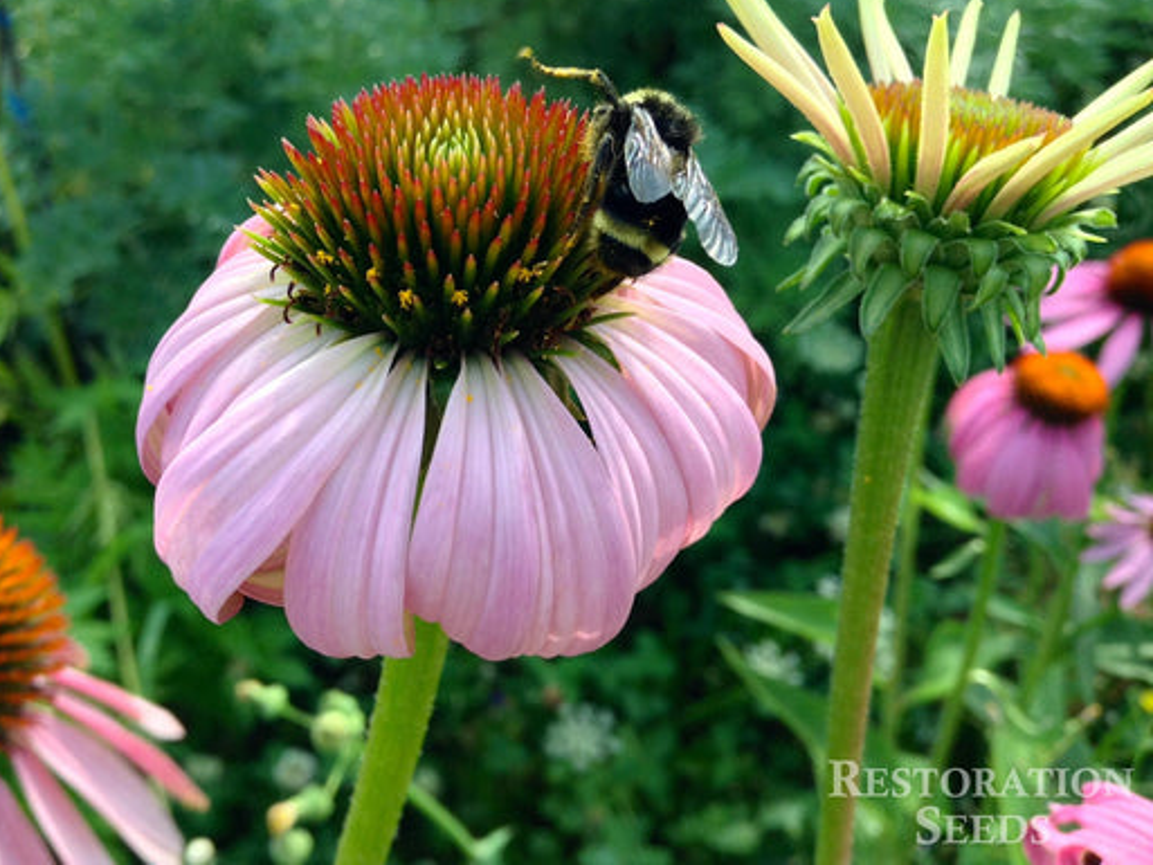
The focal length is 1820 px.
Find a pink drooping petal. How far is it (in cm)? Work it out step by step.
Position in the image: (518, 524)
Edge pixels: (488, 360), (542, 654)
Size in pixels = sqrt((542 - 488)^2 + (654 - 360)^2) = 299 px
True size ≈ 2.8 cm
Distance from the camera = focal length * true size / size in pixels = 1820 * 2.8 / 299 = 17.0 cm
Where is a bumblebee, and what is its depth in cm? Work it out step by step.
Position in the image: (643, 178)
Edge pixels: (592, 68), (722, 263)
Size in pixels = sqrt((722 - 592)^2 + (263 - 68)^2) = 234 px
True size ≈ 2.4 cm
Distance from the camera = focal length * true size / size in pixels = 1820 * 2.4 / 234 = 18.7 cm
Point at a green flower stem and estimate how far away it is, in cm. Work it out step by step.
Position in the image: (900, 607)
Edge pixels: (886, 747), (927, 396)
Size in pixels = sqrt((927 - 886)^2 + (747 - 396)^2) = 353 px
True size ≈ 5.6 cm
Distance from the camera = focal length * true size / size in pixels = 1820 * 5.6 / 353 = 28.9 cm
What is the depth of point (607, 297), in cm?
19.2
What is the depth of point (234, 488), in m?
0.17
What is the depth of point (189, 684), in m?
0.36
